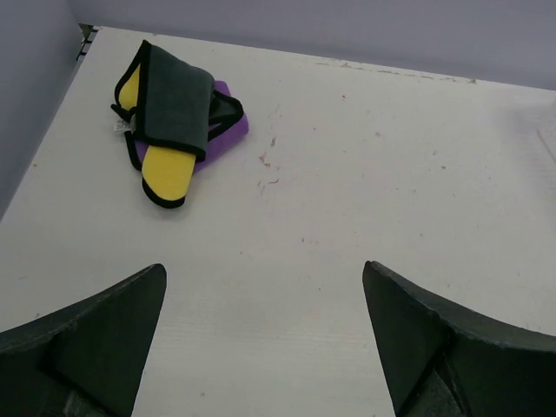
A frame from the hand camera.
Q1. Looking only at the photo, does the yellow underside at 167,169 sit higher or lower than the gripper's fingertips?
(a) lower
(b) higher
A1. b

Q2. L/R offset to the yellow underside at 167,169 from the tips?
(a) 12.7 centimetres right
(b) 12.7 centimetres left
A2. b

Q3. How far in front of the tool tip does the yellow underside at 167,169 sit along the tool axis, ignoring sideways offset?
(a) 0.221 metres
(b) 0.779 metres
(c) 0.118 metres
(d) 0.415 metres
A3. a

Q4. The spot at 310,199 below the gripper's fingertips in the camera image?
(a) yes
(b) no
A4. b

